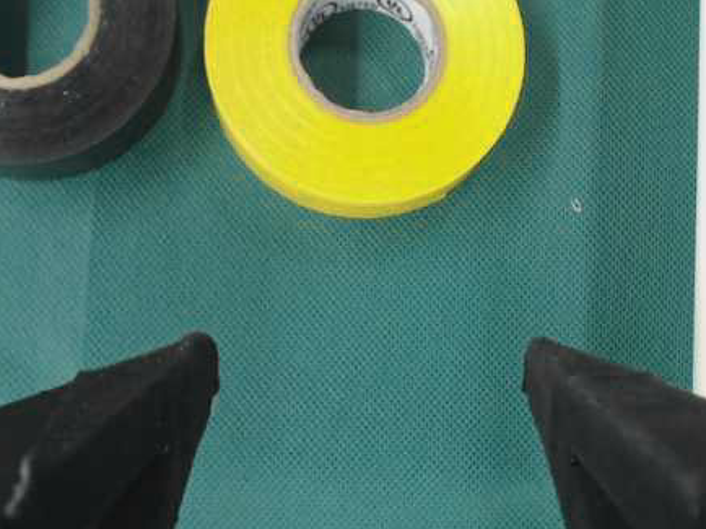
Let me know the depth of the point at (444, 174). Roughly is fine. 9 inches
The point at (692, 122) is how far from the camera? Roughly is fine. 10 inches
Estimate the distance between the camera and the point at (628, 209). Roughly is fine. 10 inches
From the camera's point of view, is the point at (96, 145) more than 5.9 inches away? Yes
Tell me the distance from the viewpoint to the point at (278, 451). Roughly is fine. 10 inches
